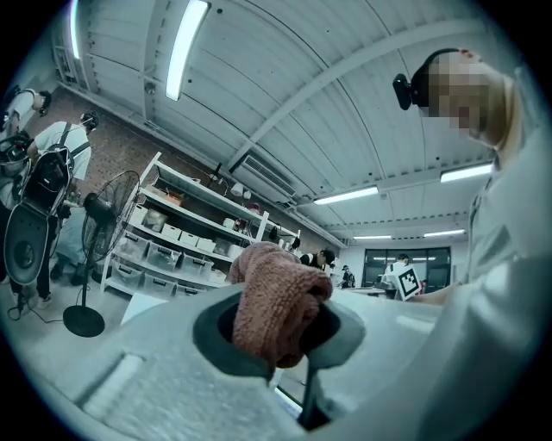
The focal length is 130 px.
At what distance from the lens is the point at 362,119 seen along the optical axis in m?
1.21

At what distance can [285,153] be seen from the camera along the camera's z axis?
7.143ft

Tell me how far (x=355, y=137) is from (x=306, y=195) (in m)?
1.38

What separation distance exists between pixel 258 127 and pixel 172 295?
275.3cm

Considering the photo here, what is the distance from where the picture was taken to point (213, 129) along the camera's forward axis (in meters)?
1.92

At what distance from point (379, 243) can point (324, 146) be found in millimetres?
5187

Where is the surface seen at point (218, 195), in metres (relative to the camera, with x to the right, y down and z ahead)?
(-0.890, -0.323, 1.894)

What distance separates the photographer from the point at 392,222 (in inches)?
121.01

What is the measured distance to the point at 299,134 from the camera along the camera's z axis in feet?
5.70

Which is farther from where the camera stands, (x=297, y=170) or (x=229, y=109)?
(x=297, y=170)

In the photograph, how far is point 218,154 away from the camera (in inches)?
99.66

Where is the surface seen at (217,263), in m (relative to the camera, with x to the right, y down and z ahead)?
(-1.128, 0.912, 2.297)

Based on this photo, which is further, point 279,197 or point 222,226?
point 279,197

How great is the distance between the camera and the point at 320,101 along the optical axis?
119.3 centimetres

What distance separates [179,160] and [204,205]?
102.6cm

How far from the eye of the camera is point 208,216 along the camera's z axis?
2.33 m

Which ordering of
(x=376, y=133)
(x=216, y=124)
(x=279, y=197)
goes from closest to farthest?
(x=376, y=133), (x=216, y=124), (x=279, y=197)

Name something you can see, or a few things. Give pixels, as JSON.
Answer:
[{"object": "cloth", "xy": [277, 297]}]
